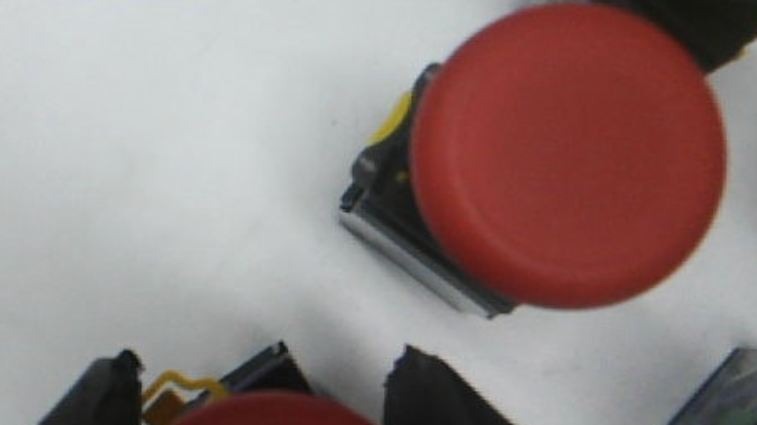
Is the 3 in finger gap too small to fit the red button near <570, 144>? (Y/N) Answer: N.
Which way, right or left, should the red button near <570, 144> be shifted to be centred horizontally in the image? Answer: left
